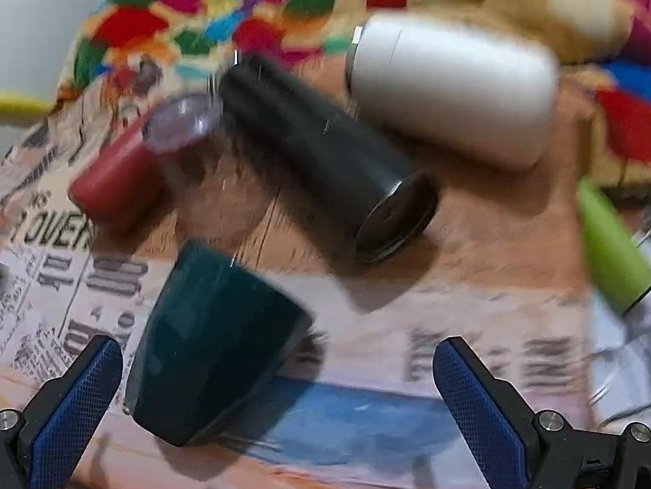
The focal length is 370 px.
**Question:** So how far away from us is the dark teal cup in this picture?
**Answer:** 14.3 cm

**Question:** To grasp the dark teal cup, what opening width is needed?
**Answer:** 5.6 cm

